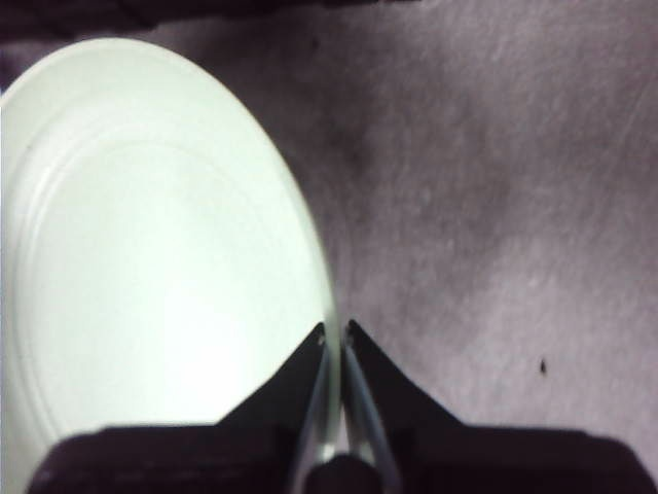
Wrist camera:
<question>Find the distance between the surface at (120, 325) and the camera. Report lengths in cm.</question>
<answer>Roughly 16.8cm.</answer>
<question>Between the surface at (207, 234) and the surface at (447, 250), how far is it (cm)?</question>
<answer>Roughly 9.8cm.</answer>
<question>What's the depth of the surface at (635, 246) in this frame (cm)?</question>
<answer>Roughly 16.5cm.</answer>
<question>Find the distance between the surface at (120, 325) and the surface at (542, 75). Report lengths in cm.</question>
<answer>Roughly 17.9cm.</answer>
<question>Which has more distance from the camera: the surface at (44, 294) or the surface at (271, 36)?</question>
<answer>The surface at (271, 36).</answer>
